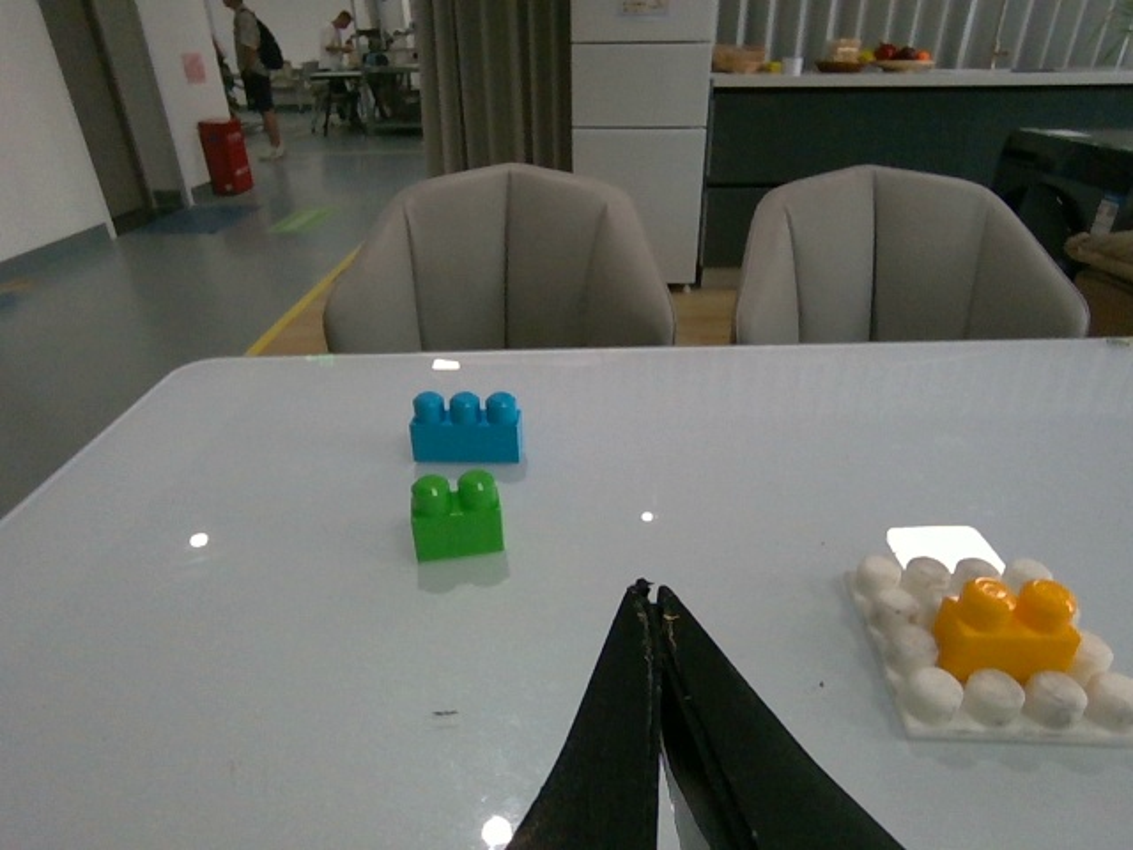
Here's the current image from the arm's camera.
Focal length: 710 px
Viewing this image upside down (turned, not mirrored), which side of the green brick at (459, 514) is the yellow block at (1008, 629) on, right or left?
Left

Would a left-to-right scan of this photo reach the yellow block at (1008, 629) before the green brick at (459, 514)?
No

